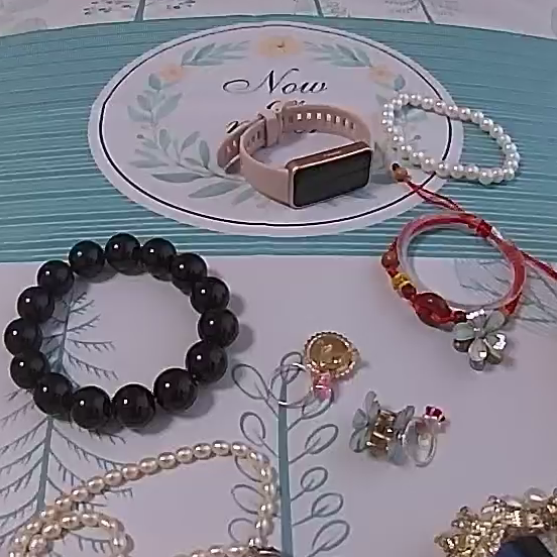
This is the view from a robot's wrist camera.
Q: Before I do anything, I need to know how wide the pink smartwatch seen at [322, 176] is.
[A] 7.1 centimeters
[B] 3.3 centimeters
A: A
